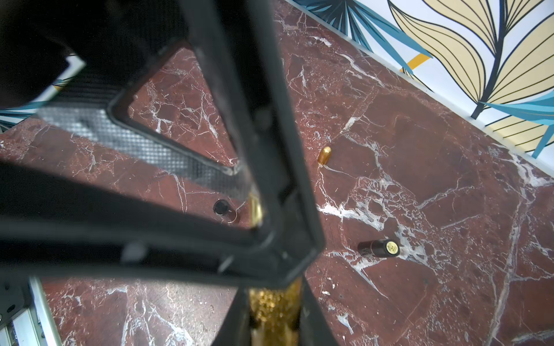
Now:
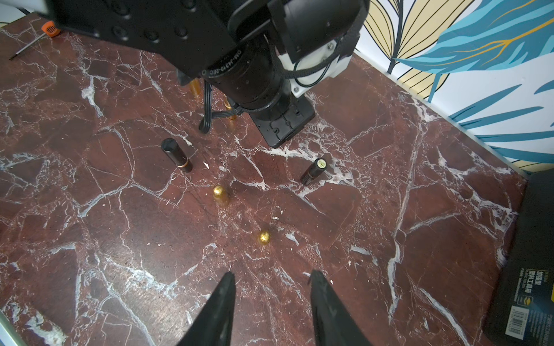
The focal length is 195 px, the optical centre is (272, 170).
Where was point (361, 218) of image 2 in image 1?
[437, 311]
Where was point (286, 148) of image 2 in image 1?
[342, 207]
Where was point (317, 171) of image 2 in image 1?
[385, 254]
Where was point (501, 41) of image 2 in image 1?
out of view
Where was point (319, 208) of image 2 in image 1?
[381, 289]
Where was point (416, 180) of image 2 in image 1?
[520, 268]
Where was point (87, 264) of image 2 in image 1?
[135, 311]
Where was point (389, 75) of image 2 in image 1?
[474, 121]
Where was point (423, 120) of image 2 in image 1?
[527, 184]
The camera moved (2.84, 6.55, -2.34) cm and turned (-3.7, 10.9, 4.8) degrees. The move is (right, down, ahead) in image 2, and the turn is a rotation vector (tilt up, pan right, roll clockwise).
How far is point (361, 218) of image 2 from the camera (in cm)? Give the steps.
Same point in image 1: (437, 311)
Lens distortion: small, but non-square pixels can throw off triangulation
Estimated depth ≈ 33.6 cm
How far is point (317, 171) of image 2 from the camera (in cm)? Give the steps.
Same point in image 1: (385, 254)
Lens distortion: small, but non-square pixels can throw off triangulation
Estimated depth ≈ 27.9 cm
